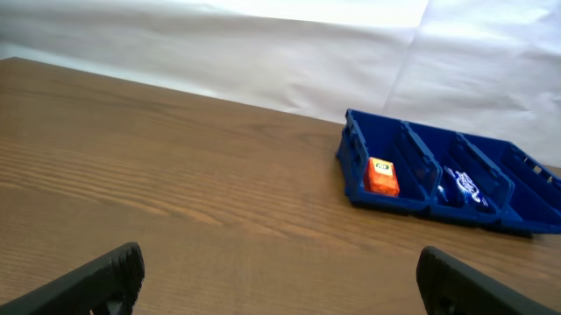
Distance the end effector must still advance to draw even with the orange box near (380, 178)?
Answer: 26.6 centimetres more.
What direction, left or right, puts the gripper in line with the orange box?
Answer: Right, no doubt.
